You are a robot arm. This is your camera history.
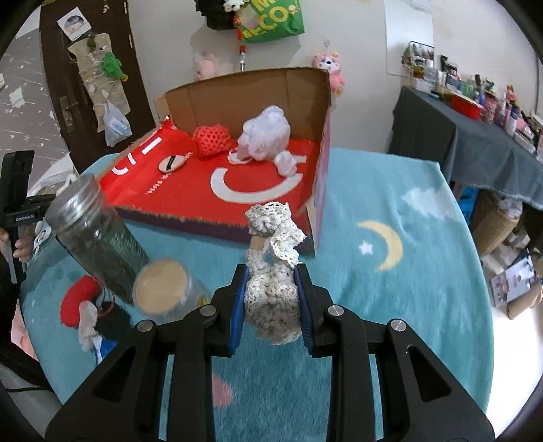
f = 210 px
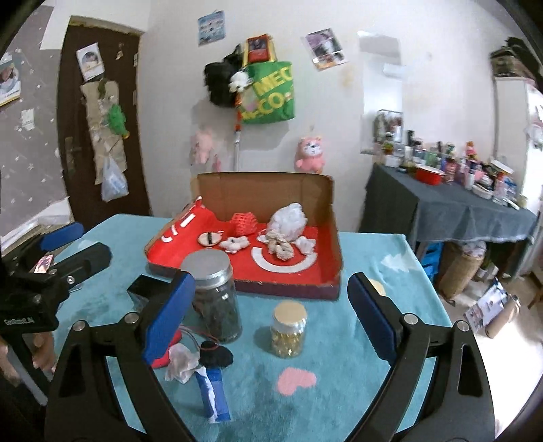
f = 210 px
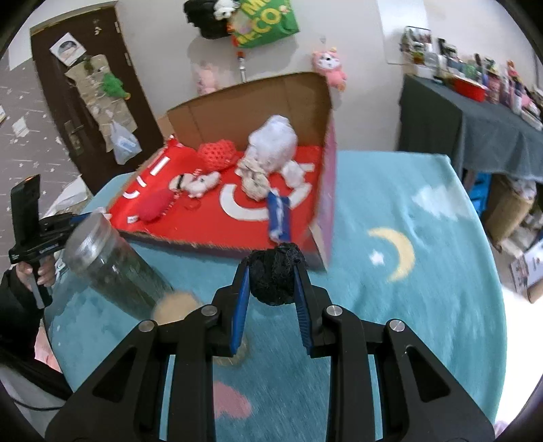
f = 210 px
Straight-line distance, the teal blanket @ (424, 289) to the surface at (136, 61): 201.7 centimeters.
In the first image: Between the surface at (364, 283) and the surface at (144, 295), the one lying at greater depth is the surface at (364, 283).
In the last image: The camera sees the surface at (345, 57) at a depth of 82.5 centimeters.
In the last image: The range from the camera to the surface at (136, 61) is 107.2 centimeters.
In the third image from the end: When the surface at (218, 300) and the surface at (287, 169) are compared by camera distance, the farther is the surface at (287, 169).
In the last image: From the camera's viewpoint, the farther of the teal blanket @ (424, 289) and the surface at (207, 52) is the surface at (207, 52).
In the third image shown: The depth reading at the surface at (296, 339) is 15.1 centimeters.
